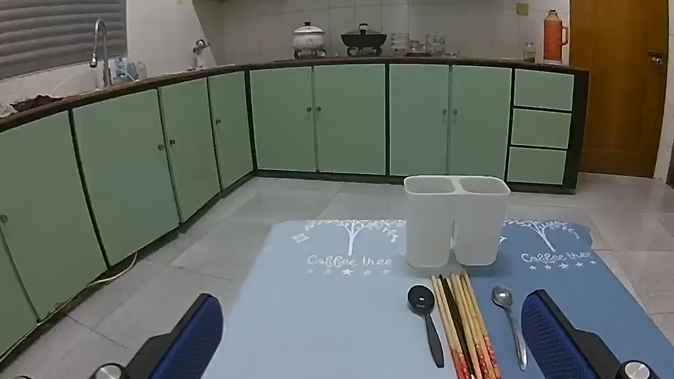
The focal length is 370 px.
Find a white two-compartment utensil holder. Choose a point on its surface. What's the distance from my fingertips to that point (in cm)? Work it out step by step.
Where the fingertips would meet: at (370, 283), depth ~ 13.1 cm
White two-compartment utensil holder: at (467, 205), depth ~ 50.7 cm
Ahead = object depth - fingertip depth = 50.7 - 13.1 = 37.6 cm
Right of the fingertips ~ 13.5 cm
Down from the fingertips ~ -0.9 cm
Total distance = sqrt(ahead**2 + right**2 + down**2) = sqrt(37.6**2 + 13.5**2 + (-0.9)**2) = 40.0 cm
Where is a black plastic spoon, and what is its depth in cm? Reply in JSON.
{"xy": [420, 295], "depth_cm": 46.6}
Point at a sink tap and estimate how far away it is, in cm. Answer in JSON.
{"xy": [101, 26], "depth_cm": 141.0}
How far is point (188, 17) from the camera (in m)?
2.285
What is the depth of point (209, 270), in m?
1.421
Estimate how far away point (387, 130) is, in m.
2.215
